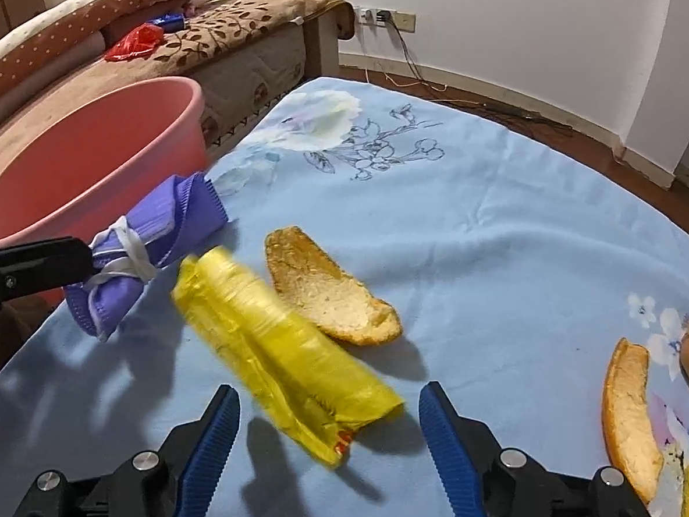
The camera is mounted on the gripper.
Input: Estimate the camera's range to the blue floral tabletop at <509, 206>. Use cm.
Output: 18.2 cm
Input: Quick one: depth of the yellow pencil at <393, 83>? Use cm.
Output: I don't see a yellow pencil.
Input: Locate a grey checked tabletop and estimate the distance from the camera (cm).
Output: I can't find the grey checked tabletop in this picture.
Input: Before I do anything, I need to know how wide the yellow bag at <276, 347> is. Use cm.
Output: 3.3 cm
